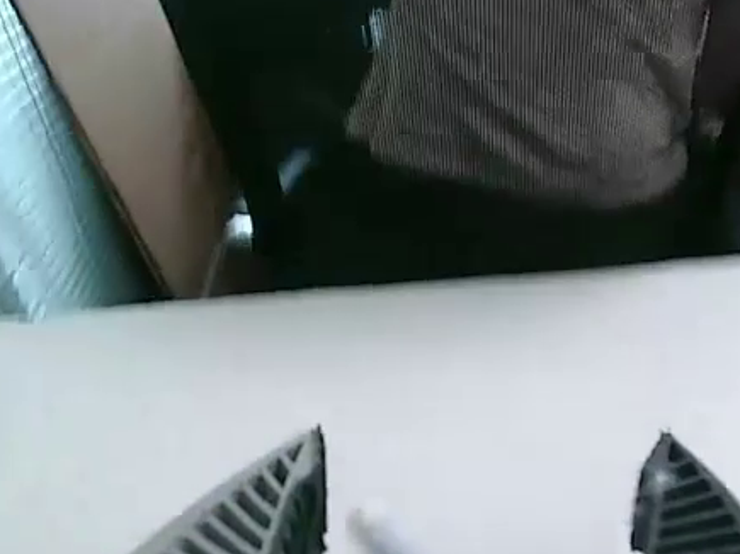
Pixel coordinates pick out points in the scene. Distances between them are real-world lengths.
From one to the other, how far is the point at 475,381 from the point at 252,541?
0.978 ft

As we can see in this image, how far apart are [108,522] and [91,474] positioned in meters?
0.033

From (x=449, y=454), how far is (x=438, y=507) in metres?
0.029

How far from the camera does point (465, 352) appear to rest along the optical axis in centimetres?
40.7

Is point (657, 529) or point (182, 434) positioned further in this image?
point (182, 434)

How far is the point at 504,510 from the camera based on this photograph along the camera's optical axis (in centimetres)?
32.7

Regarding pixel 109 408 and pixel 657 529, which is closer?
pixel 657 529

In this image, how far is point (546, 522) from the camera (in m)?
0.320

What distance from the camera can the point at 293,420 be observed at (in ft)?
1.255

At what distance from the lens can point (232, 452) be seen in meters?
0.370

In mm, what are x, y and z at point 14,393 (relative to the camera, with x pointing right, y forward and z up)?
(-195, 422, -64)

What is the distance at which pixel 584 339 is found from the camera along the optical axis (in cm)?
40.5

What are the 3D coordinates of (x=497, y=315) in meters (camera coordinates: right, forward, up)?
(0.071, 0.427, -0.021)

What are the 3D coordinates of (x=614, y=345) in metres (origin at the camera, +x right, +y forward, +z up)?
(0.127, 0.398, -0.036)

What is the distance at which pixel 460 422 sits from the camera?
14.54 inches

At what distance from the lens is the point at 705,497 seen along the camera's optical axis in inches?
4.21

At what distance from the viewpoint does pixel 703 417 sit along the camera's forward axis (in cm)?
35.6

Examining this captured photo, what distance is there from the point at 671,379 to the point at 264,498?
1.033 feet

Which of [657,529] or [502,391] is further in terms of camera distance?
[502,391]

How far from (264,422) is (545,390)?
0.462ft

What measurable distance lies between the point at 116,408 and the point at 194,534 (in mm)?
327
